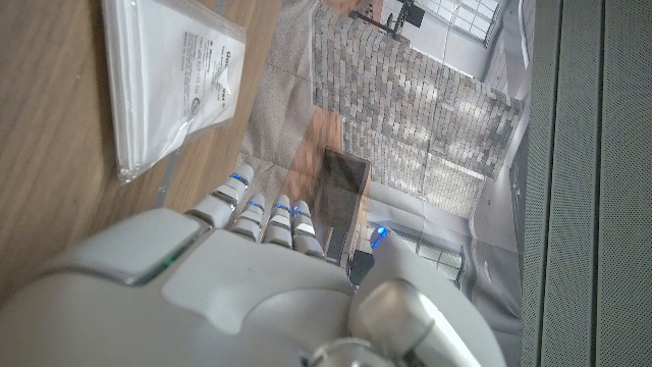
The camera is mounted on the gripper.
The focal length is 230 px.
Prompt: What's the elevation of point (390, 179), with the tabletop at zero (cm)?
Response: Its height is 37.6 centimeters.

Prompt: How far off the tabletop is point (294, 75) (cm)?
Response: It's 6.9 centimeters up.

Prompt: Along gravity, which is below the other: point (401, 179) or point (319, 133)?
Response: Point (319, 133) is lower.

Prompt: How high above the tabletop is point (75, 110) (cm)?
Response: Its height is 0.0 centimeters.

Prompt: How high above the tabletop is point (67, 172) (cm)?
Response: Its height is 0.0 centimeters.

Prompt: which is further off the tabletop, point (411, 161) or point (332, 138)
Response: It's point (411, 161).

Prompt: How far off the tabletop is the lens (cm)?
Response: The camera is at 12.4 centimeters.

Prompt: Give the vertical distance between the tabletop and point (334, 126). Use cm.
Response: It's 20.0 centimeters up.

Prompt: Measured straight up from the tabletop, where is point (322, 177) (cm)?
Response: Its height is 19.8 centimeters.

